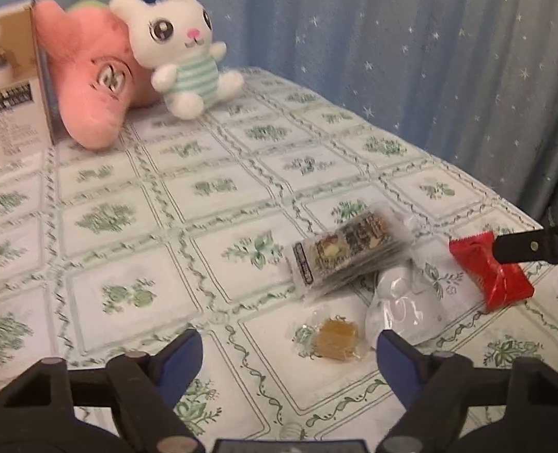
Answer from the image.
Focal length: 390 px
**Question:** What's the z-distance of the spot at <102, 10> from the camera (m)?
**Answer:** 0.394

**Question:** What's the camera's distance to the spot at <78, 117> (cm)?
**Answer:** 37.8

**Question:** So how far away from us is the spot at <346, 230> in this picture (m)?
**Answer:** 0.260

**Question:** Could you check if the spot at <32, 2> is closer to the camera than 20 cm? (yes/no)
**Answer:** No.

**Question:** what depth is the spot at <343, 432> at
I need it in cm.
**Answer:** 17.9

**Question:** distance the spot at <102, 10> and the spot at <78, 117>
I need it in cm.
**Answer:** 15.1

